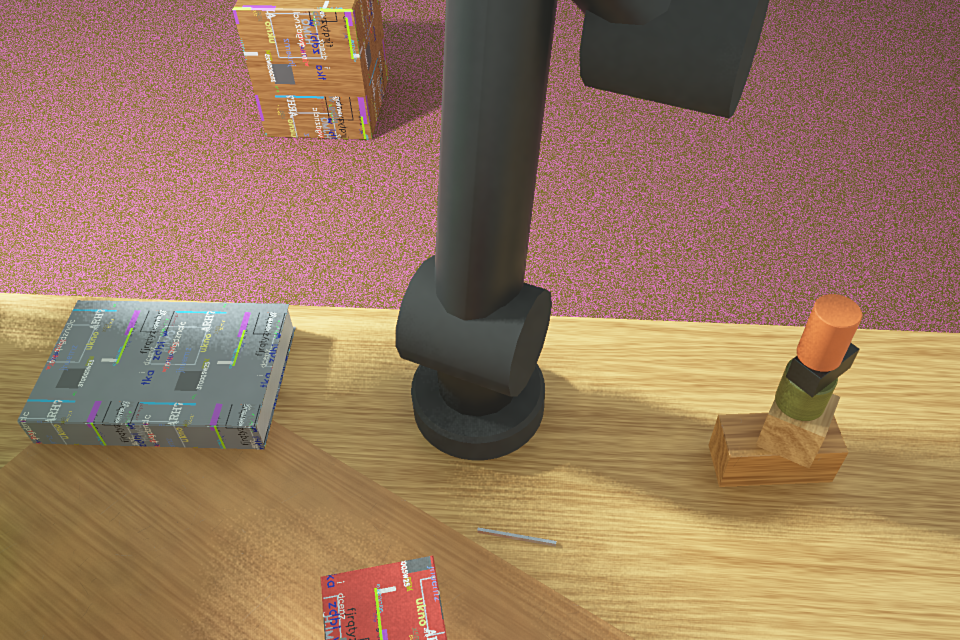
Please tell me the depth of the block at 762,463 as seen from the camera.
Answer: Roughly 687 mm
Please determine how far apart the block at 762,463 and the point at 631,52 are.
Answer: Roughly 357 mm
how much behind the cylinder at 828,332 is the book at 162,375
Answer: Roughly 192 mm
In this picture, how far from the camera is the point at 71,362?
Answer: Roughly 778 mm
Work out how far the point at 764,453 is from the camera's viewpoint.
Answer: Roughly 679 mm
Does the point at 637,29 lie beyond 350 mm of the camera? Yes or no?
Answer: Yes
Where along the depth axis is the point at 74,433, counting from the camera?
Answer: Roughly 745 mm
